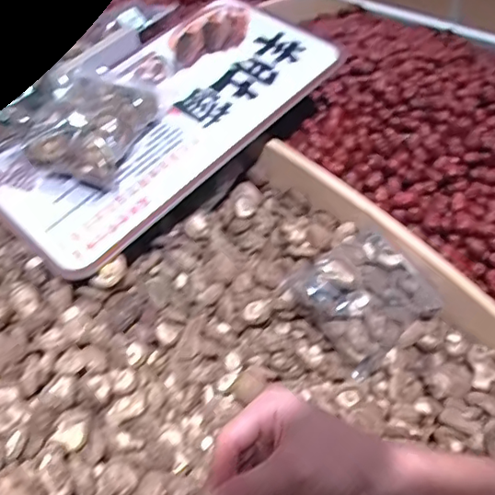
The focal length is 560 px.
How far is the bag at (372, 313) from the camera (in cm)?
65.4
